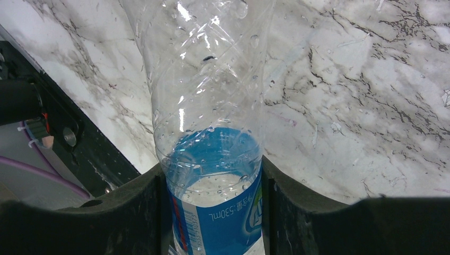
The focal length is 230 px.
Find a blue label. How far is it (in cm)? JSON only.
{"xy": [216, 230], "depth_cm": 9.8}
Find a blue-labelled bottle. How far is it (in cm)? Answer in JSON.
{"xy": [202, 36], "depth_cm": 20.6}
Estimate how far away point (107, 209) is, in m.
0.062
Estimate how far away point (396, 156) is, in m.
0.167
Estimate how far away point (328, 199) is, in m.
0.076
